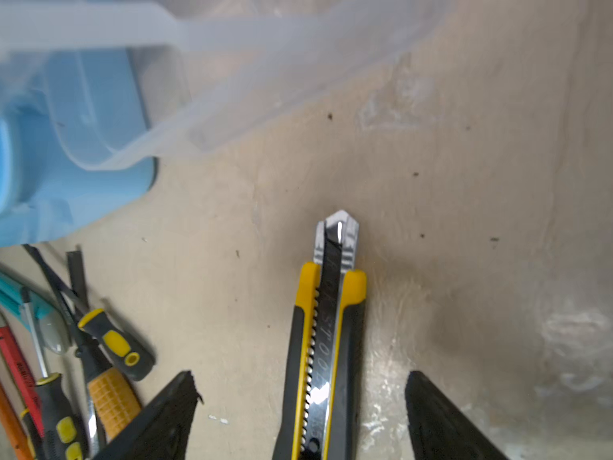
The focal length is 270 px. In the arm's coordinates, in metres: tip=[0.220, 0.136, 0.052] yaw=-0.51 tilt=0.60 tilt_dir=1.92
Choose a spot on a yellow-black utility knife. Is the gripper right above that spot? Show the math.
Yellow-black utility knife: at (327, 332)
Going straight down, the gripper lands at: (326, 352)
Gap right in the image ≈ 0.000 m
Gap up in the image ≈ 0.009 m
Image right, in the arm's axes = (cos(yaw), sin(yaw)) = (cos(-0.51), sin(-0.51)) = (0.873, -0.488)
Image up, in the arm's axes = (-sin(yaw), cos(yaw)) = (0.488, 0.873)
Move = gap right × image right + gap up × image up = 0.000 × (0.873, -0.488) + 0.009 × (0.488, 0.873) = (0.004, 0.008) m
Target = tip + move = (0.220, 0.136) + (0.004, 0.008) = (0.224, 0.144) m
Distance to move = √(0.004² + 0.008²) = 0.009 m
Lined up (within 0.02 m)? 0.009 < 0.02, so yes
